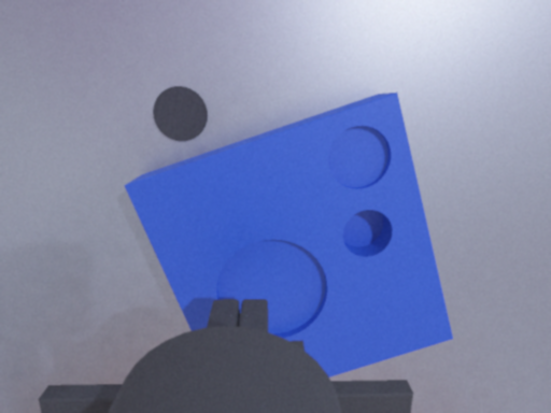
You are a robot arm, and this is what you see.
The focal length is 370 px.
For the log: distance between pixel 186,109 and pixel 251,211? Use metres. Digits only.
0.06
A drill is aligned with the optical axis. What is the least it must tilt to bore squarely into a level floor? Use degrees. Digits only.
16
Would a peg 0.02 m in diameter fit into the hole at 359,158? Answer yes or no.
Yes.
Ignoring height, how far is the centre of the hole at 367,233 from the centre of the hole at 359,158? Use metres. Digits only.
0.04
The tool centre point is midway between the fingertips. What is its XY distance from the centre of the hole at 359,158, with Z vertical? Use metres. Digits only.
0.08
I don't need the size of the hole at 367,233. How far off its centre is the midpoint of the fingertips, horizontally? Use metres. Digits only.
0.06
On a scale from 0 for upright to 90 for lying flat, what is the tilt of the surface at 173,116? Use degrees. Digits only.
90
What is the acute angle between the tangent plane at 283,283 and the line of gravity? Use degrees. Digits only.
90
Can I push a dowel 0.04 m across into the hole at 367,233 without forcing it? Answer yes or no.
No.
